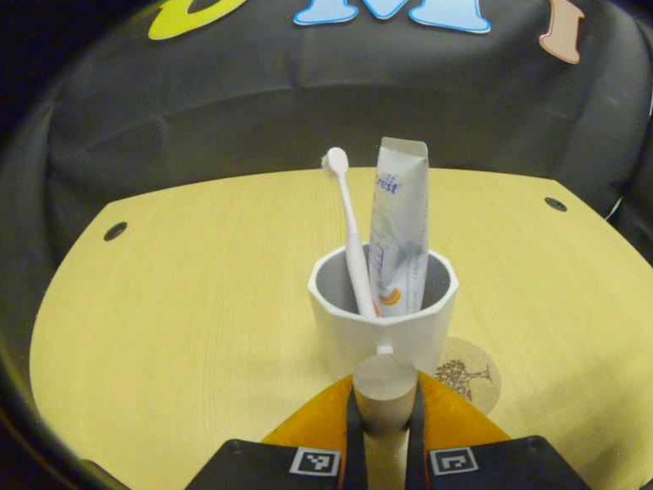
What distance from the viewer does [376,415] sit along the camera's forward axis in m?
0.081

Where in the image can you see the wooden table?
(176, 310)

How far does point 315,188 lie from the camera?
481mm

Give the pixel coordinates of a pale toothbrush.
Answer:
(350,226)

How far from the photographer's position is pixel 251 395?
193 millimetres

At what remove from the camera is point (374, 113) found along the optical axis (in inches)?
19.15

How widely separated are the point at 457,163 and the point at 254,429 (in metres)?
0.653

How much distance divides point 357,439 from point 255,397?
155 millimetres

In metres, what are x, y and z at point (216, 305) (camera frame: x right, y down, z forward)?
(-0.126, 0.072, 0.278)

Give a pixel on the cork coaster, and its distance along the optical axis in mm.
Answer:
(472, 376), 182 mm

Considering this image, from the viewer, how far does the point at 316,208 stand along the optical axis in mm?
421

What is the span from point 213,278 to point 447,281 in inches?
10.70

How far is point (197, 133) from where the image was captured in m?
0.518

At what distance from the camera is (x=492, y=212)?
39.5 cm

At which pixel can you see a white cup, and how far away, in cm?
(382, 326), 11.3 cm

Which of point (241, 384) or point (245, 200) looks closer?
point (241, 384)

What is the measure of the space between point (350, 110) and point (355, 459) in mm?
578

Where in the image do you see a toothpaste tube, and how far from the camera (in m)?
(400, 226), 0.126 m

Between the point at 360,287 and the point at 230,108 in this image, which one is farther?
the point at 230,108

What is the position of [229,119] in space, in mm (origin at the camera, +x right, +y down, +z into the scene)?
(-224, -306, 501)

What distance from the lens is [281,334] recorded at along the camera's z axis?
0.796 ft

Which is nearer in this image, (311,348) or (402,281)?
(402,281)
